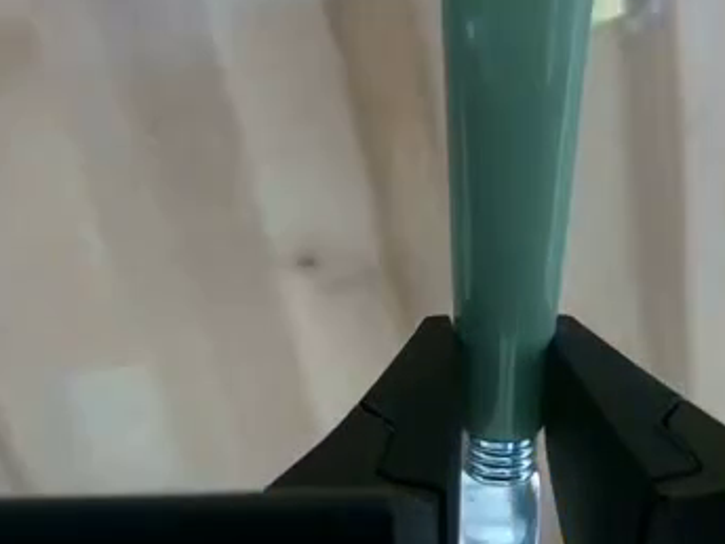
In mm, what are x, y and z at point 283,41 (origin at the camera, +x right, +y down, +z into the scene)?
(-21, -62, 185)

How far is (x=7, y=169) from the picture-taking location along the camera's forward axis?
194mm

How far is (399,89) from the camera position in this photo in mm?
191

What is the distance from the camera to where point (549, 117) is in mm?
77

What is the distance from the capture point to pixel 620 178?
0.670 feet

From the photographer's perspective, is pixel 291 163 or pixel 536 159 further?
pixel 291 163

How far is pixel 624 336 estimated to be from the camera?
0.737 ft

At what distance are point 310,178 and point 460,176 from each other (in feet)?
0.393

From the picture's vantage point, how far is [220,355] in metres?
0.218

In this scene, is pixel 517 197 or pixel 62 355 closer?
pixel 517 197

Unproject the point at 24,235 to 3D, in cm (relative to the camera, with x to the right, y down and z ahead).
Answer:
(-9.3, -1.1, 20.1)

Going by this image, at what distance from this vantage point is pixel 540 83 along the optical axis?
0.075 m

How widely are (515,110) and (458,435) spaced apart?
37 mm

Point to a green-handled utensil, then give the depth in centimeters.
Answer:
[511, 136], 7.9 centimeters

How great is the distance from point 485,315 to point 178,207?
5.20 inches

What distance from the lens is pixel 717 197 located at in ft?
0.682

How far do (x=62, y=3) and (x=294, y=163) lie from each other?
0.070 meters

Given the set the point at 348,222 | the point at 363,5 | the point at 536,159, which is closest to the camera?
the point at 536,159
